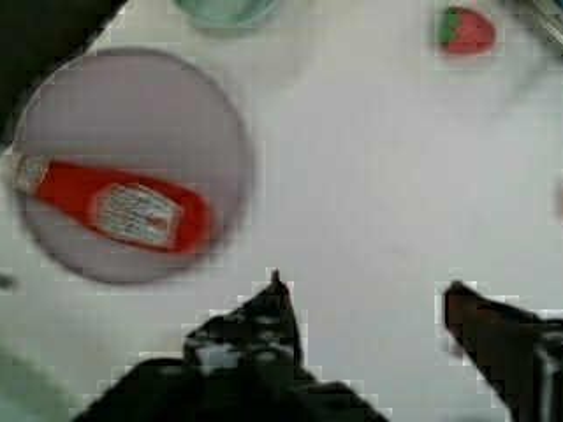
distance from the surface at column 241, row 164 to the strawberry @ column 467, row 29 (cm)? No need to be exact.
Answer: ~23 cm
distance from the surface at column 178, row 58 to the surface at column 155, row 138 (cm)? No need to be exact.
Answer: ~8 cm
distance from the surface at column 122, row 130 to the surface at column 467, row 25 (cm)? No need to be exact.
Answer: ~32 cm
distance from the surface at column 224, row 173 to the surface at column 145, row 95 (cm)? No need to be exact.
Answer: ~10 cm
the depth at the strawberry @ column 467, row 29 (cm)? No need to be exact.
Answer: 48 cm or so.
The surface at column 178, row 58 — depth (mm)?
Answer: 494 mm or so.
